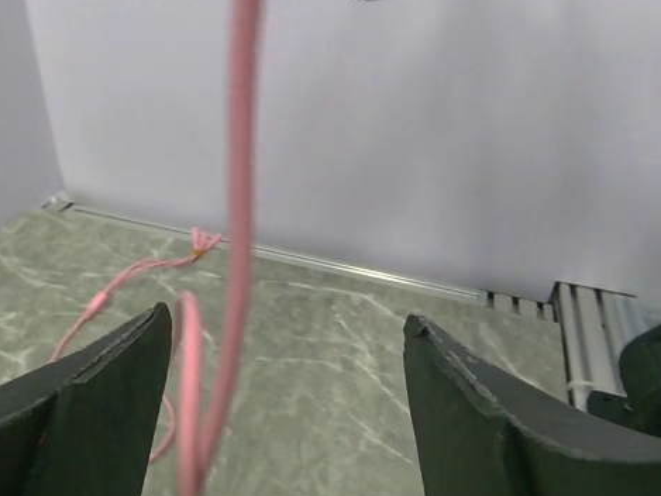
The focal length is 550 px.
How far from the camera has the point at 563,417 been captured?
0.289ft

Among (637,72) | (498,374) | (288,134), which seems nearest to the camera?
(498,374)

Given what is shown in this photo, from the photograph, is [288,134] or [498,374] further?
[288,134]

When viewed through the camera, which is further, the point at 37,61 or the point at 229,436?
the point at 37,61

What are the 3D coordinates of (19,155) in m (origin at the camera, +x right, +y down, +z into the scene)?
(-0.419, -0.124, 0.723)

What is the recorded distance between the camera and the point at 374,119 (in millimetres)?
649

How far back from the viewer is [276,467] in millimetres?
439

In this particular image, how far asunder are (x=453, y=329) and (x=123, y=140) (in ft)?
1.656

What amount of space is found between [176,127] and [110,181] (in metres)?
0.151

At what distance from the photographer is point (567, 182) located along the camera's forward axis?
2.070ft

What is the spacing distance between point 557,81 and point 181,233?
0.484m

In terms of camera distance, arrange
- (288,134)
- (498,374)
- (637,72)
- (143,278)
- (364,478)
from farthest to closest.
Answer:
(288,134) > (143,278) > (637,72) > (364,478) > (498,374)

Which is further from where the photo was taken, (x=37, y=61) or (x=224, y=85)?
(x=37, y=61)

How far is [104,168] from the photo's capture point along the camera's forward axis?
2.576ft

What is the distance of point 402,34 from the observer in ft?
1.954

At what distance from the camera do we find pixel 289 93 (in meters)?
0.660

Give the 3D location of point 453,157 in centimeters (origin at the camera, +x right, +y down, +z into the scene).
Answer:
(14.2, -10.5, 64.8)

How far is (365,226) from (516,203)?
0.612ft

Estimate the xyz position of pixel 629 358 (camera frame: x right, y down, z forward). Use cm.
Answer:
(21.6, 8.0, 40.4)

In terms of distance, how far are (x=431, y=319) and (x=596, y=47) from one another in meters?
0.323

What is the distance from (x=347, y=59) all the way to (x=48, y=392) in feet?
1.935

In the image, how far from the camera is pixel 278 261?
0.691 m

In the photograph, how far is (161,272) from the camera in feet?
2.133
